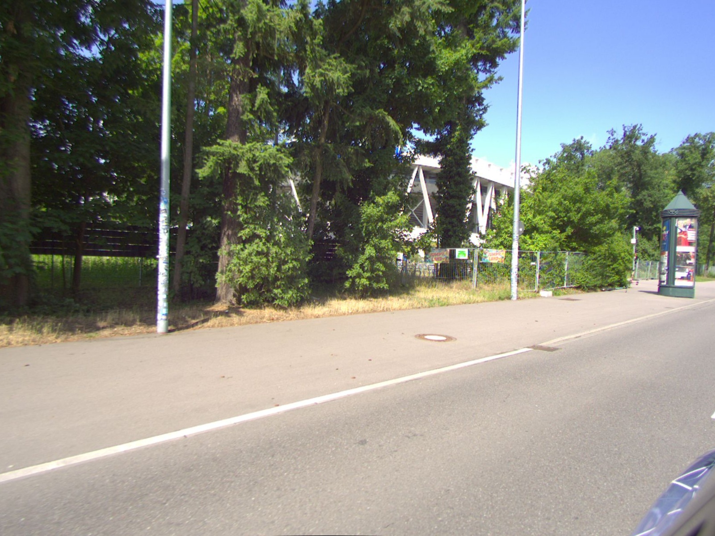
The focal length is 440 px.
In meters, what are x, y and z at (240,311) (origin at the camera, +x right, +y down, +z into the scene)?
(-2.87, 1.02, 10.71)

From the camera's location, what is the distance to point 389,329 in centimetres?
998

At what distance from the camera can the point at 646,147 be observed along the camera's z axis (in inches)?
2222

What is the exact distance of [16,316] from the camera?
8.45 m

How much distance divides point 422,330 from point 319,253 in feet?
28.6

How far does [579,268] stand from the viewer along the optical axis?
25.8m

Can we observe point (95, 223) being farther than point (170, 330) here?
Yes

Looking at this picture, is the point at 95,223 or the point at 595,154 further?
the point at 595,154

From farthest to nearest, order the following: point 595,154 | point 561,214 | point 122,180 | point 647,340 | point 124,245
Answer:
point 595,154
point 561,214
point 122,180
point 124,245
point 647,340

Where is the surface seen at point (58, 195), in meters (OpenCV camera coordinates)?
(-7.74, -1.80, 10.99)

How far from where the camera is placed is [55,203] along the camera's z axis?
421 inches

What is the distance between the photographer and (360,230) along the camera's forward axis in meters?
15.3

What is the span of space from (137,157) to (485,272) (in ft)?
54.7

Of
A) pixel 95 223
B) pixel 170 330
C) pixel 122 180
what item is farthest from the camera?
pixel 122 180

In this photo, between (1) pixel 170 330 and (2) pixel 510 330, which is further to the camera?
(2) pixel 510 330

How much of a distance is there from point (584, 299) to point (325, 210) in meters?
11.9

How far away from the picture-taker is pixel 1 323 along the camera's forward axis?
7.78 metres

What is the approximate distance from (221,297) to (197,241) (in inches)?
106

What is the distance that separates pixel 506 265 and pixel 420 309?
10.9 m

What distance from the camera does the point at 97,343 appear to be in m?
7.34

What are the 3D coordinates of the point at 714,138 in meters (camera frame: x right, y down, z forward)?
(48.33, -16.99, 63.23)

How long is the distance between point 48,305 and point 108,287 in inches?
187

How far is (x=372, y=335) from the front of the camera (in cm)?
918
